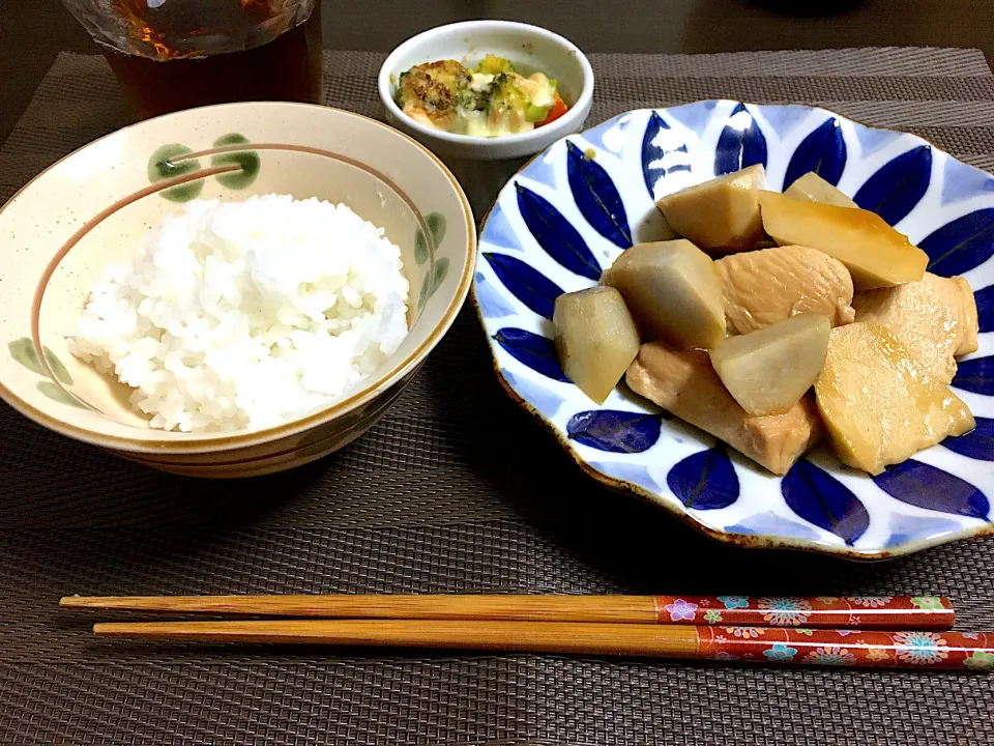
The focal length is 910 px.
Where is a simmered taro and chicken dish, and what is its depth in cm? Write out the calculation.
Position in the image: (780, 324)
Edges: (559, 296), (975, 349)
Apparent size = √((975 − 559)² + (349 − 296)²) = 419 px
True size ≈ 12.2 cm
Depth = focal length × true size / apparent size = 910 × 12.2 / 419 = 26.5 cm
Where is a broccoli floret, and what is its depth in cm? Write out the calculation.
Position in the image: (433, 86)
Edges: (397, 95), (472, 78)
Apparent size = √((472 − 397)² + (95 − 78)²) = 77 px
True size ≈ 2.7 cm
Depth = focal length × true size / apparent size = 910 × 2.7 / 77 = 31.9 cm
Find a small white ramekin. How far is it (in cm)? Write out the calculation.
Position in the image: (501, 46)
Edges: (379, 83), (592, 83)
Apparent size = 592 − 379 = 213 px
True size ≈ 7.9 cm
Depth = focal length × true size / apparent size = 910 × 7.9 / 213 = 33.8 cm
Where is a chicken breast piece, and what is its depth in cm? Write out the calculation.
Position in the image: (719, 406)
Edges: (634, 363), (806, 450)
Apparent size = √((806 − 634)² + (450 − 363)²) = 193 px
True size ≈ 5.4 cm
Depth = focal length × true size / apparent size = 910 × 5.4 / 193 = 25.5 cm
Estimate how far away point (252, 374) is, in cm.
23.8
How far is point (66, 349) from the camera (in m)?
0.243
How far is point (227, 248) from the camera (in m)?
0.250
